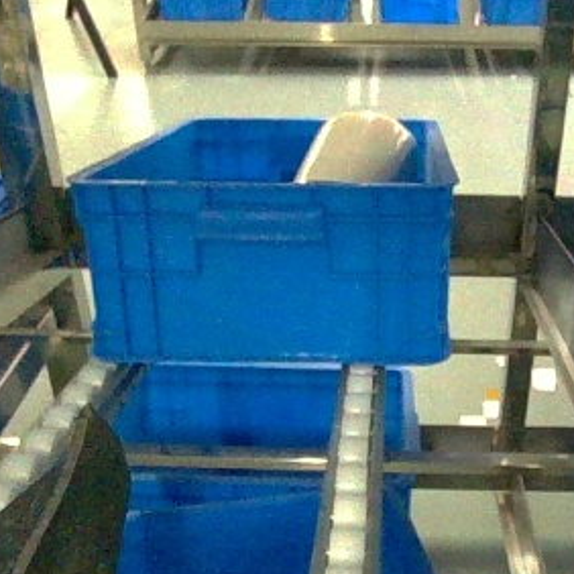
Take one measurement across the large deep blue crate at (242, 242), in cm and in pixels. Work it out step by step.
Physical span ≈ 30.2 cm
Opposite edges: (86, 242), (448, 242)
Apparent span = 448 - 86 = 362 px
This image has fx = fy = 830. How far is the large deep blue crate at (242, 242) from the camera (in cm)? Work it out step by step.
Depth = focal length * physical span / apparent span = 830 * 30.2 / 362 = 69.2 cm
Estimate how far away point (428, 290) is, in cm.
70.1
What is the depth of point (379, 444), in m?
0.631
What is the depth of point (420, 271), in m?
0.694
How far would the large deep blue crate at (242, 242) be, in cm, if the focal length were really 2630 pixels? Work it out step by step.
Depth = focal length * physical span / apparent span = 2630 * 30.2 / 362 = 219.4 cm
